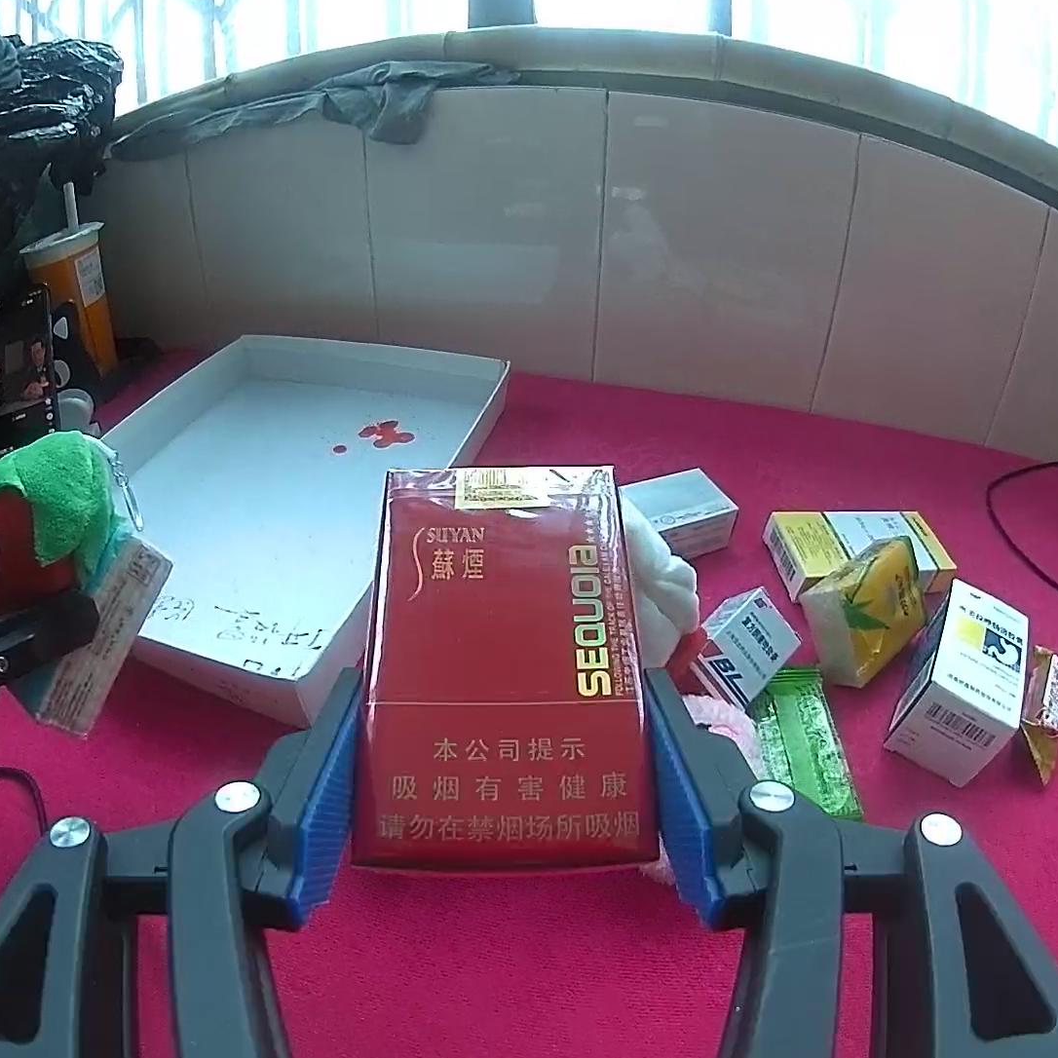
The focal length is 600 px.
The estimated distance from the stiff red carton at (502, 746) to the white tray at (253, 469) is 36 cm.
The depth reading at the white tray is 40 cm.
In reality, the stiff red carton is 5 cm wide.
